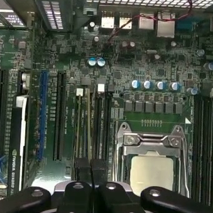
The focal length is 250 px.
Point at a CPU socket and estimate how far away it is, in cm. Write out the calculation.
Pixel: (150, 161)
Edge pixels: (114, 158), (186, 159)
Span in pixels = sqrt((186 - 114)^2 + (159 - 158)^2) = 72 px
True span: about 7.5 cm
Depth = focal length * true span / span in pixels = 250 * 7.5 / 72 = 26.0 cm
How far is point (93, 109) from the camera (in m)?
0.26
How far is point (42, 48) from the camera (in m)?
0.23
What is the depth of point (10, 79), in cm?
26.1
